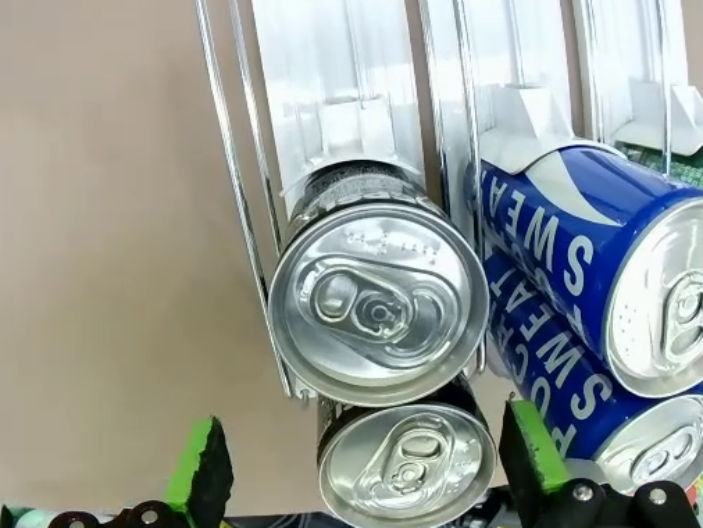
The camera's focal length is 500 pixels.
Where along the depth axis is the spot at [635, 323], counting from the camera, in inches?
Around 4.1 in.
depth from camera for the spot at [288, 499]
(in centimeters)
Somewhere near 30.5 cm.
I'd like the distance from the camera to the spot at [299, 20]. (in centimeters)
Maybe 19.8 cm.
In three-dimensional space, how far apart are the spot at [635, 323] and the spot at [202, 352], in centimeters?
About 21.8 cm, straight-line.
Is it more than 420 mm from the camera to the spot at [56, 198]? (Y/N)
N
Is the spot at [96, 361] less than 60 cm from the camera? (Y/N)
Y
